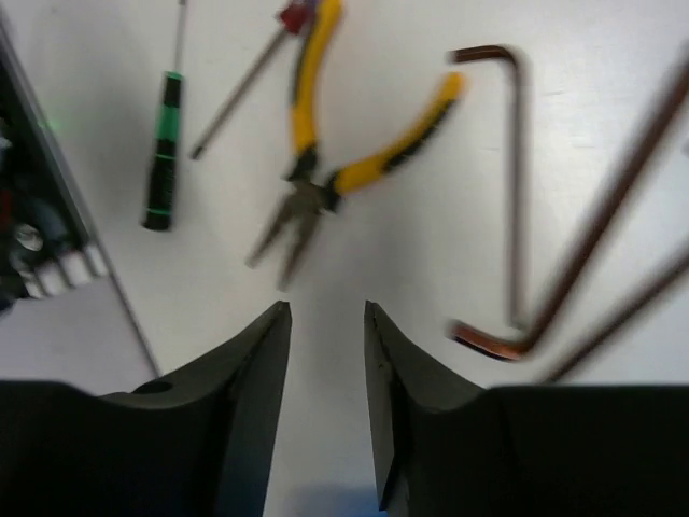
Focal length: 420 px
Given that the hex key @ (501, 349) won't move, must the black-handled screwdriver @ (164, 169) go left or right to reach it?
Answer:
right
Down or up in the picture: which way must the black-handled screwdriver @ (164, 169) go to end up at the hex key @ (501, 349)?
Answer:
down
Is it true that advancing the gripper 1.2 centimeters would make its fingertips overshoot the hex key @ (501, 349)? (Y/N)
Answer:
N
